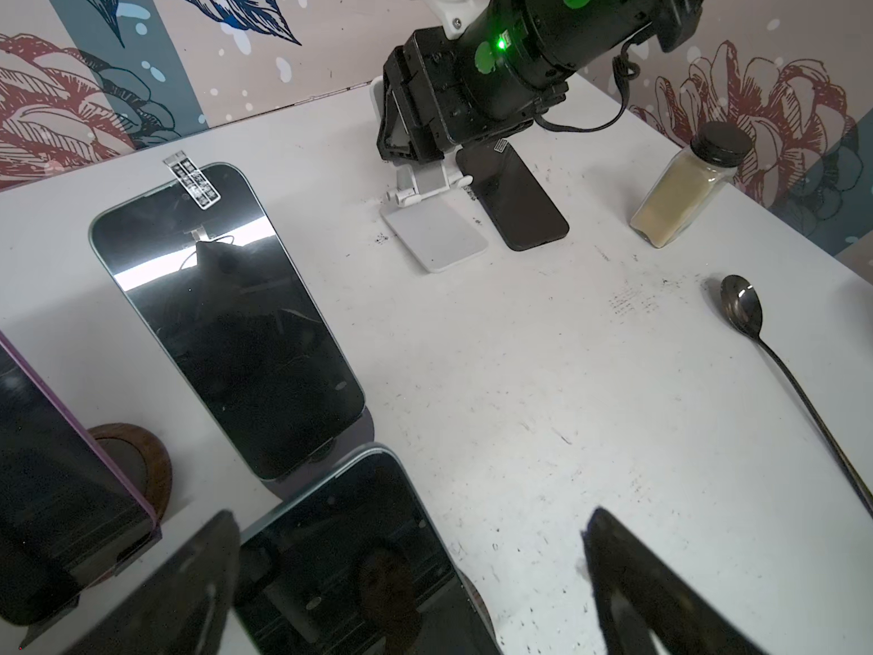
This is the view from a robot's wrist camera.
Am I right that the spice jar is wider than 91 mm? Yes or no?
No
Which sits closer to the camera, the dark phone or the white folding phone stand, in this frame?
The dark phone is closer to the camera.
what is distance of the spoon to the camera
Looks like 309 mm.
